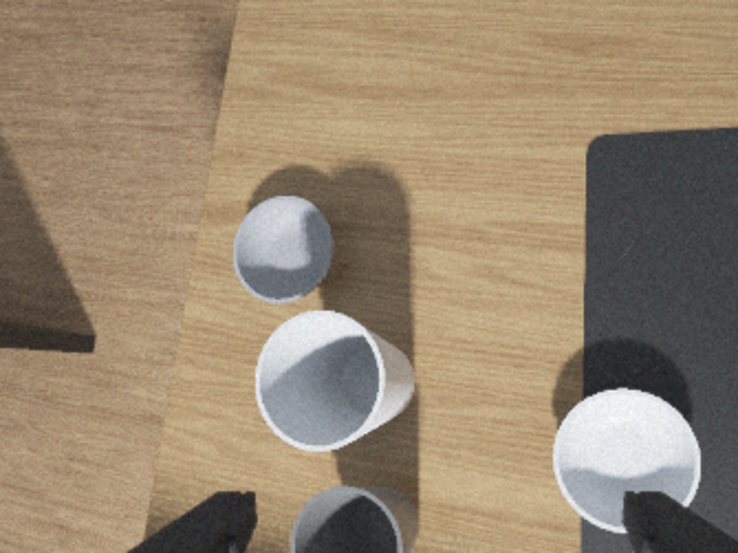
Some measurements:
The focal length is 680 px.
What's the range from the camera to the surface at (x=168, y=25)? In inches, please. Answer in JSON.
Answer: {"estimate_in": 65.0}
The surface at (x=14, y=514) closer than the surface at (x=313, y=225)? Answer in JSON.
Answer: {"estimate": false}
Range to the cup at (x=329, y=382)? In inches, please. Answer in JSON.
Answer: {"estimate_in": 19.1}
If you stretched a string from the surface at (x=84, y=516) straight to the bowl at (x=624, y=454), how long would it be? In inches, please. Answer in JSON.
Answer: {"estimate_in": 55.5}
